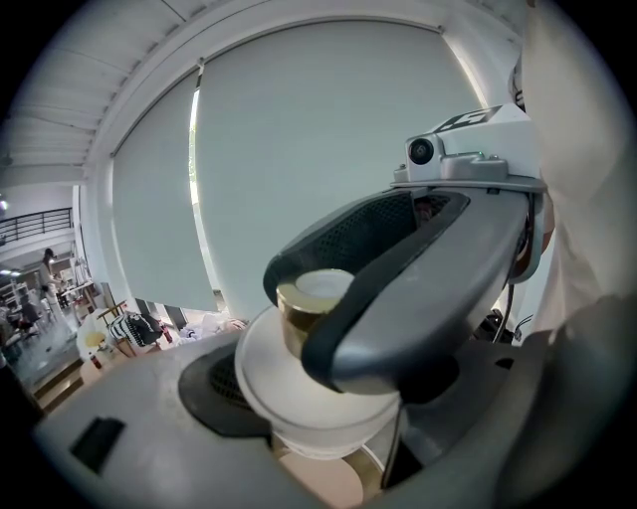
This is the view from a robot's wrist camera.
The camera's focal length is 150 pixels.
Seen from the camera, the spot at pixel (298,173) lies at a depth of 0.628 m.
From the lens, the spot at pixel (231,262) is about 0.758 m away.
The spot at pixel (233,211) lies at roughly 0.695 m from the camera.
Looking at the spot at pixel (234,145) and the spot at pixel (223,323), what sits nearer the lens is the spot at pixel (234,145).
The spot at pixel (267,256) has a depth from the camera of 0.726 m.
The distance from the camera to the spot at pixel (344,140) is 0.578 m.
Taking depth into account, the spot at pixel (231,262) and the spot at pixel (233,211) are 0.281 m apart.
